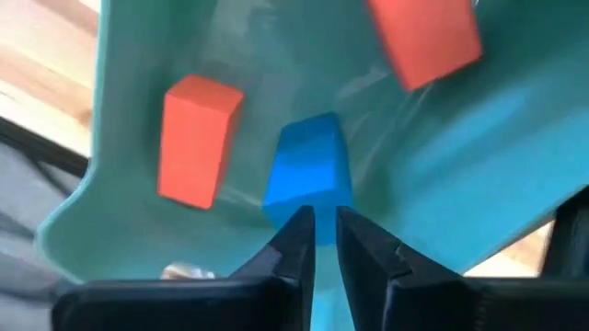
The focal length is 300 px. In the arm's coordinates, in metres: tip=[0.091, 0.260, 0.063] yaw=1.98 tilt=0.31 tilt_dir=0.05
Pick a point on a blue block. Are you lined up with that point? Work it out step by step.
Blue block: pixel (308, 171)
Going straight down, the gripper lands at: (334, 143)
Offset right in the picture ~ -0.009 m
Offset up in the picture ~ 0.006 m (measured parallel to the ground, though from here the point appears below the landing spot)
Picture right, in the arm's axes = (cos(yaw), sin(yaw)) = (cos(1.98), sin(1.98)) = (-0.398, 0.917)
Picture up, in the arm's axes = (-sin(yaw), cos(yaw)) = (-0.917, -0.398)
Move = offset right * picture right + offset up * picture up = -0.009 * (-0.398, 0.917) + 0.006 * (-0.917, -0.398) = (-0.002, -0.011) m
New position = tip + move = (0.091, 0.260) + (-0.002, -0.011) = (0.089, 0.249) m
Distance to move = sqrt((-0.002)**2 + (-0.011)**2) = 0.011 m
Lined up (within 0.02 m)? 0.011 < 0.02, so yes
